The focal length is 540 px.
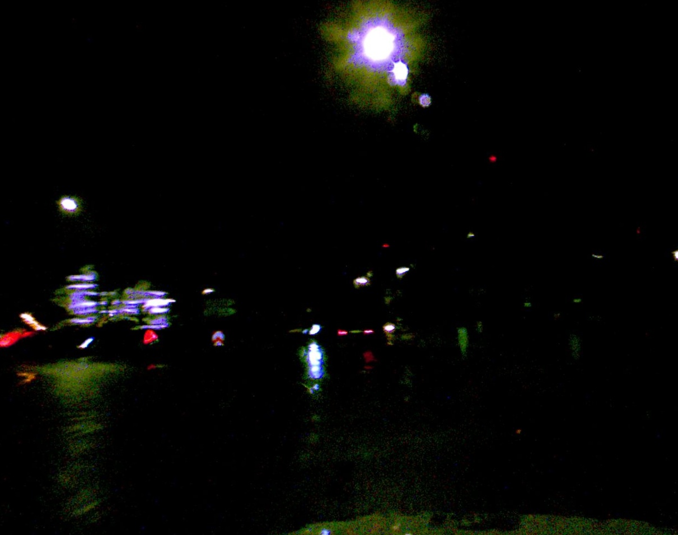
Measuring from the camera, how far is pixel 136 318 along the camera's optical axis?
36.0 m

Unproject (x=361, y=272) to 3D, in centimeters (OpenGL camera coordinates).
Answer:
(131, -29, -2803)

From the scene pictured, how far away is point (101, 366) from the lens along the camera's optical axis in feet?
133

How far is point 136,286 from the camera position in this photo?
36081 mm

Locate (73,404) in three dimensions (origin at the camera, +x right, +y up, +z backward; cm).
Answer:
(-533, -289, -1277)

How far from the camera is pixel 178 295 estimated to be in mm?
30784

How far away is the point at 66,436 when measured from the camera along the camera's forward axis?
29.1 ft

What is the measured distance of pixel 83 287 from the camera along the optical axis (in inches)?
1389

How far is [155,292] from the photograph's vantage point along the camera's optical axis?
3640 centimetres

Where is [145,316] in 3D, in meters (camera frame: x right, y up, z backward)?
(-11.04, -3.06, -36.16)

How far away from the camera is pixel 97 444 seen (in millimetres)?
7776

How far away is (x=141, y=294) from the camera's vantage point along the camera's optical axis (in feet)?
119

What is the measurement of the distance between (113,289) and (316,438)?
3118cm

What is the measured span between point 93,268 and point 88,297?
1.67 metres
